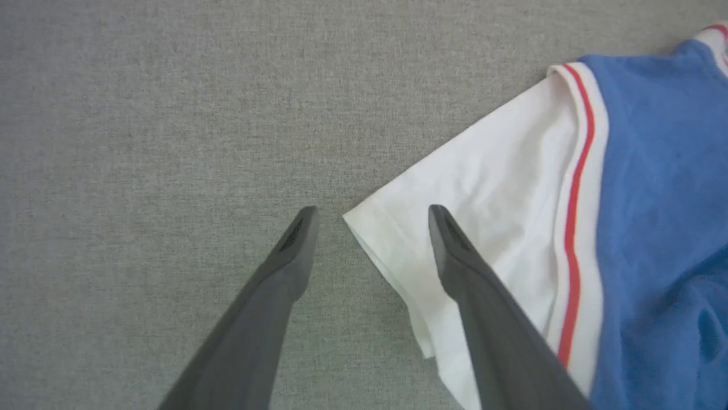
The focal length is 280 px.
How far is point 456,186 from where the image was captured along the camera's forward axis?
0.433 ft

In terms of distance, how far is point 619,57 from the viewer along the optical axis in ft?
0.467

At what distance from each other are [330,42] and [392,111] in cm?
4.6

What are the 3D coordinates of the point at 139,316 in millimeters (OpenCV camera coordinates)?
(-109, 60, 129)

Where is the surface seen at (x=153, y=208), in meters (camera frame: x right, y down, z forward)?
(-0.100, 0.007, 0.130)

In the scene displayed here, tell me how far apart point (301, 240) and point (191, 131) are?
88 mm

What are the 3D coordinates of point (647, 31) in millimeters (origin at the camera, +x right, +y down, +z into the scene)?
(162, -92, 148)

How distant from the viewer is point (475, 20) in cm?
14.1

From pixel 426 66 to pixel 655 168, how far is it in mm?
130

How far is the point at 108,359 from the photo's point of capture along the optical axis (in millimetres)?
129

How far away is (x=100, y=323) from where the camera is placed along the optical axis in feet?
0.422

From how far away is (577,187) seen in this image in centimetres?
13.4

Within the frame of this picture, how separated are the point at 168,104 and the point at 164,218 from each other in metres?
0.055

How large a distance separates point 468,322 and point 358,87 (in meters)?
0.111

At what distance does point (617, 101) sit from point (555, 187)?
5.6cm

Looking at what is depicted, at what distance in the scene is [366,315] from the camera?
0.134 meters

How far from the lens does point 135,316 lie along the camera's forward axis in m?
0.129

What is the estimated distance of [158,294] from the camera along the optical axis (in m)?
0.129
